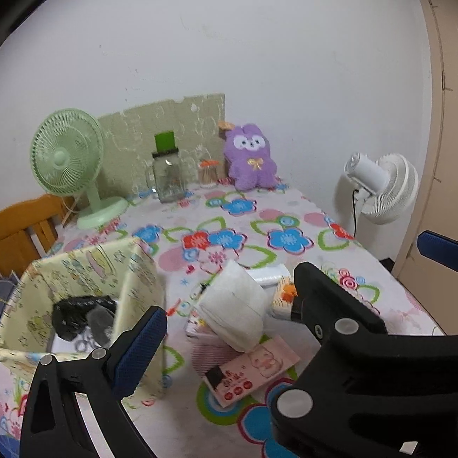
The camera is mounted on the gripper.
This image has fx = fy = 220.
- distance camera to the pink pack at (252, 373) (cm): 18.2
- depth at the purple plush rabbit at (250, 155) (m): 0.547
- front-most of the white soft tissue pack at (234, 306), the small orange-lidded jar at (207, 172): white soft tissue pack
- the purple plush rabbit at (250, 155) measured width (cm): 12.2
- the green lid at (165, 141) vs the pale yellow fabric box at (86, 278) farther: green lid
